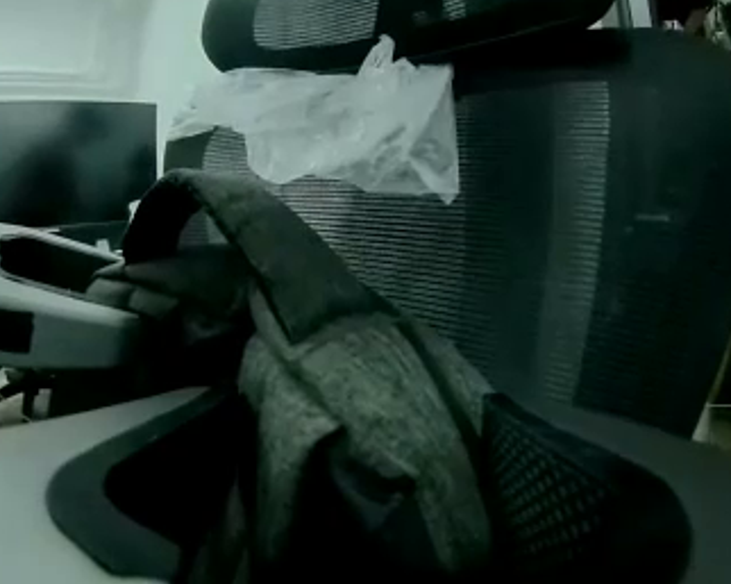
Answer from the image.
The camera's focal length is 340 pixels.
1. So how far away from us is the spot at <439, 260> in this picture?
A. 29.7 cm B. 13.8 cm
A
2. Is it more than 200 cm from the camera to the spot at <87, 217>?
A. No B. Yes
A
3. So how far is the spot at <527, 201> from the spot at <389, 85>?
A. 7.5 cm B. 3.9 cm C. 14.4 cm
C
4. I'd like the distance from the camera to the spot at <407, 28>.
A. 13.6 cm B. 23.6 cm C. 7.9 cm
B
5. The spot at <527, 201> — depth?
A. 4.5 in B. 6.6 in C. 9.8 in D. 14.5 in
C
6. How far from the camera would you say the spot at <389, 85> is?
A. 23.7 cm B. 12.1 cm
A
